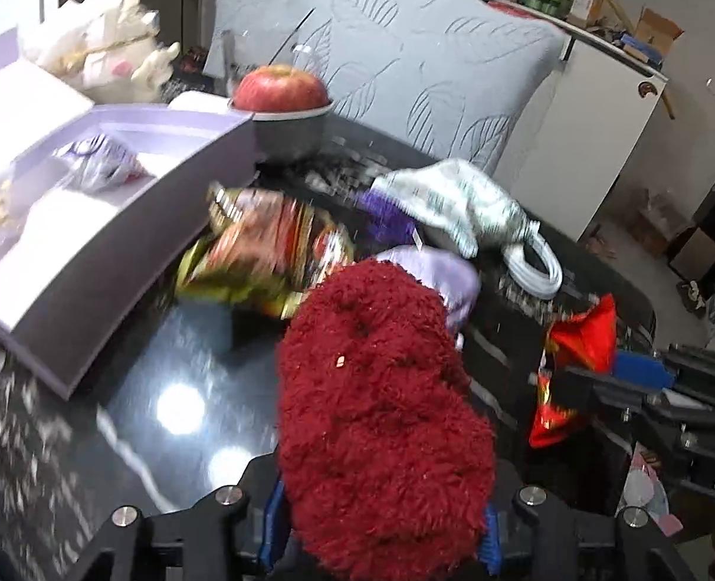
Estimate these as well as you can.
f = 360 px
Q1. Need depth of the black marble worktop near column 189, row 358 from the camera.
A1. About 17.2 cm from the camera.

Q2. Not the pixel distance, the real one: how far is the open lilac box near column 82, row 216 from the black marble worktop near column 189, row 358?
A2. I'd say 18.6 cm.

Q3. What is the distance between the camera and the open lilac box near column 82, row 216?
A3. I'd say 23.5 cm.

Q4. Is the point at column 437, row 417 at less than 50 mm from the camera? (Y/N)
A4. N

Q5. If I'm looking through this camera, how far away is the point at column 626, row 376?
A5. Roughly 14.0 cm from the viewpoint.

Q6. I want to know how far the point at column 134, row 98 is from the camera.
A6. Approximately 31.8 cm.

